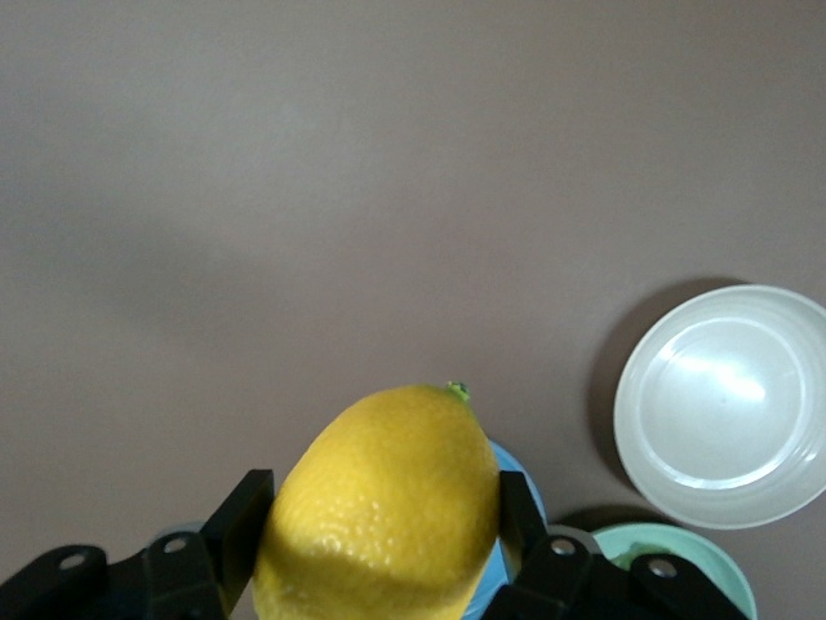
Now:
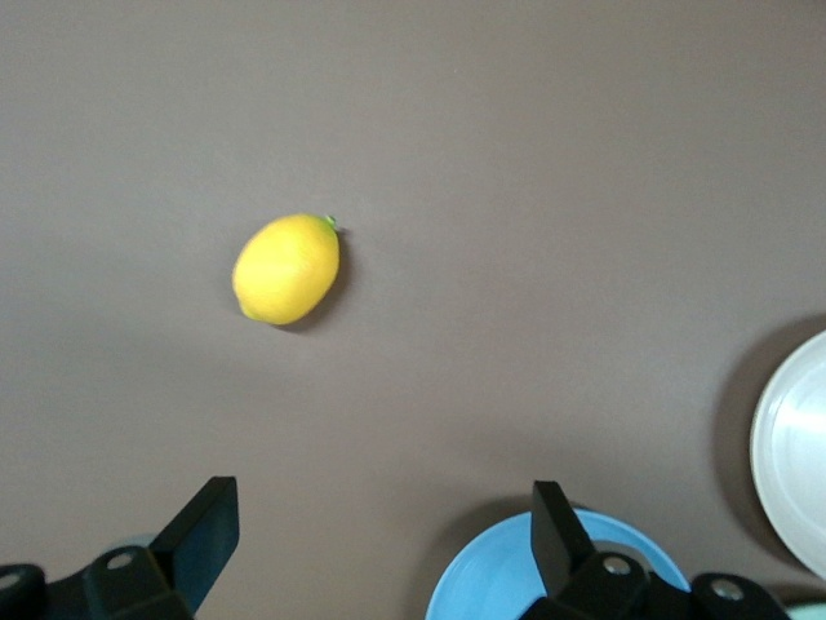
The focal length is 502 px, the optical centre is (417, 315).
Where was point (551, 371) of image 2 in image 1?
[450, 298]
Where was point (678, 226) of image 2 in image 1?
[593, 172]
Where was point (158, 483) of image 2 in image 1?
[65, 362]
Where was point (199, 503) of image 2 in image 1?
on the gripper
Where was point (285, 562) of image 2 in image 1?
[185, 445]
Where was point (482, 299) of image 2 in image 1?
[392, 220]
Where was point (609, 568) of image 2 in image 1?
on the gripper
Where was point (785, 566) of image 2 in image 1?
[627, 489]
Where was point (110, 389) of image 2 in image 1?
[16, 267]
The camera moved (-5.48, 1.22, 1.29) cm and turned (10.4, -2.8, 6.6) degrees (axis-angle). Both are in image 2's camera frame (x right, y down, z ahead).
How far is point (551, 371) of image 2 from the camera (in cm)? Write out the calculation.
In image 1: (450, 298)
Lens distortion: small
Without the rotation = (450, 298) rotated by (-10.4, 2.8, -6.6) degrees = (478, 384)
Disparity in x = 478 − 551 = -73 px
Pixels from centre = 478 − 417 = 61 px
Depth = (focal length × move right − pixels from centre × move ahead) / disparity = (502 × (-5.48) − 61 × 1.29) / (-73) = (-2750.96 − 78.69) / (-73) = -2829.65 / (-73) = 38.8 cm
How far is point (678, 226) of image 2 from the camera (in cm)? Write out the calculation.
In image 1: (593, 172)
Lens distortion: small
Without the rotation = (593, 172) rotated by (-10.4, 2.8, -6.6) degrees = (602, 245)
Disparity in x = 602 − 678 = -76 px
Pixels from centre = 602 − 417 = 185 px
Depth = (focal length × move right − pixels from centre × move ahead) / disparity = (502 × (-5.48) − 185 × 1.29) / (-76) = (-2750.96 − 238.65) / (-76) = -2989.61 / (-76) = 39.3 cm
